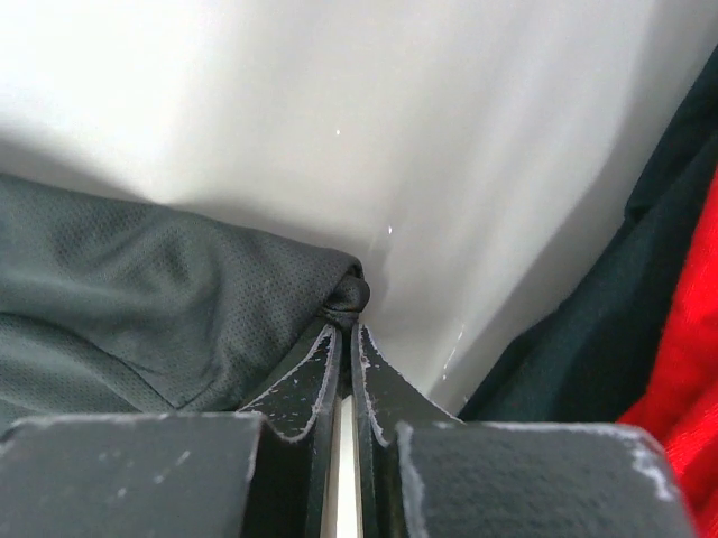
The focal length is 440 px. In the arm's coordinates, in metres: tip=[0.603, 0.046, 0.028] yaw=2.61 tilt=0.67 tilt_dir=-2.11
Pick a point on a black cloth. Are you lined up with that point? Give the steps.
Black cloth: pixel (147, 291)
Where the gripper would land, going straight down: (348, 330)
Offset right in the image ≈ -0.063 m
Offset up in the image ≈ 0.016 m
Image right, in the arm's axes = (cos(yaw), sin(yaw)) = (cos(2.61), sin(2.61)) = (-0.862, 0.507)
Image up, in the arm's axes = (-sin(yaw), cos(yaw)) = (-0.507, -0.862)
Move = offset right × image right + offset up × image up = -0.063 × (-0.862, 0.507) + 0.016 × (-0.507, -0.862) = (0.046, -0.046) m
Target = tip + move = (0.603, 0.046) + (0.046, -0.046) = (0.649, 0.000) m
Distance to move = √(0.046² + (-0.046)²) = 0.065 m
Lined up (within 0.02 m)? 0.065 ≥ 0.02, so no
